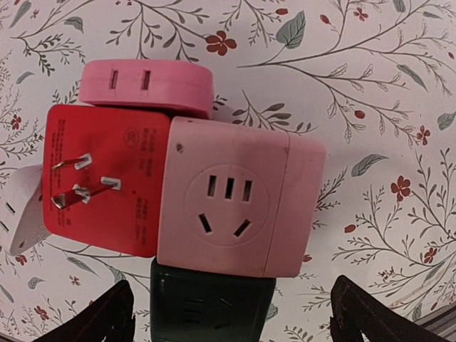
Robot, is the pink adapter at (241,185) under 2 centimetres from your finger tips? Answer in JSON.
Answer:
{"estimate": false}
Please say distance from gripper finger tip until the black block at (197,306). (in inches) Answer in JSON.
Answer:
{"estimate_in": 0.7}
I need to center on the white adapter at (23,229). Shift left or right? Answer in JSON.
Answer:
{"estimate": "left"}
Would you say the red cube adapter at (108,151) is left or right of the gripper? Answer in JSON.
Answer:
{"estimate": "left"}
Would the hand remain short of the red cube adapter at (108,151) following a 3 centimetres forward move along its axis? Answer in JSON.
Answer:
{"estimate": false}
